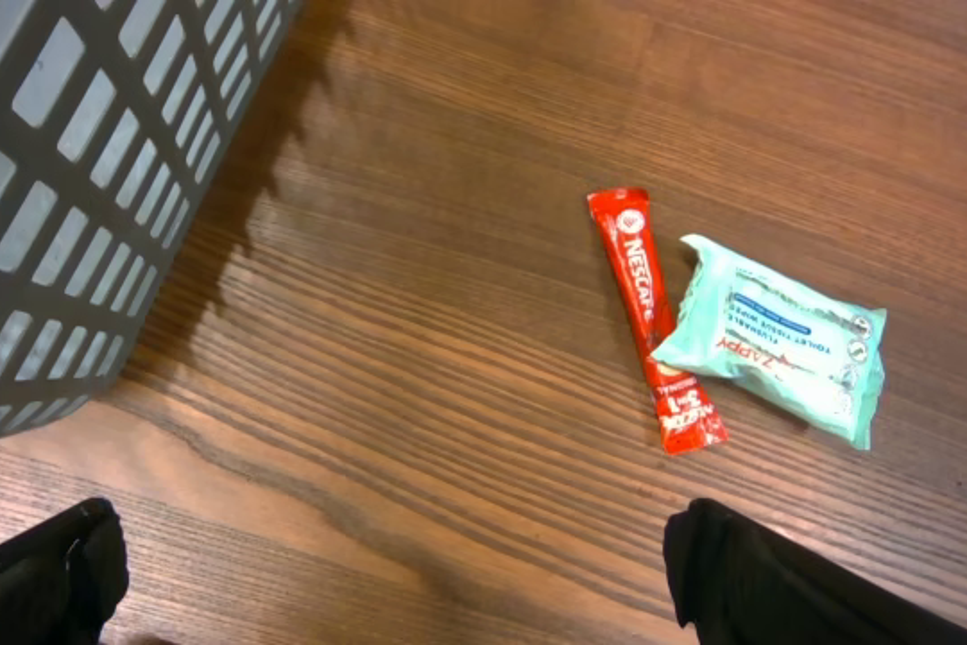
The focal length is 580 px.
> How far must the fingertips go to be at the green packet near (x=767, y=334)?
The fingertips are 11.3 inches from the green packet near (x=767, y=334).
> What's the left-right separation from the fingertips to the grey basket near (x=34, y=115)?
Estimate: 3.8 inches left.
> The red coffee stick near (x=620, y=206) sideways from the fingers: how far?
About 4.9 inches right, I think.
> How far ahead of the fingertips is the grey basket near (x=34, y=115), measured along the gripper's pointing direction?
3.4 inches.
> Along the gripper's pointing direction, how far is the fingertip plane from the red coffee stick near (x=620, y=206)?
10.2 inches along the approach axis.
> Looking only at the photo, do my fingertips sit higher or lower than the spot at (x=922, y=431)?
In the photo, the fingertips appear lower than the spot at (x=922, y=431).
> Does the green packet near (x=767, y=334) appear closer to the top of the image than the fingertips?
Yes.
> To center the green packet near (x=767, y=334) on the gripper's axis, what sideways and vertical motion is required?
The alignment correction needed for the green packet near (x=767, y=334) in the tool frame is 7.6 inches right and 2.6 inches down.
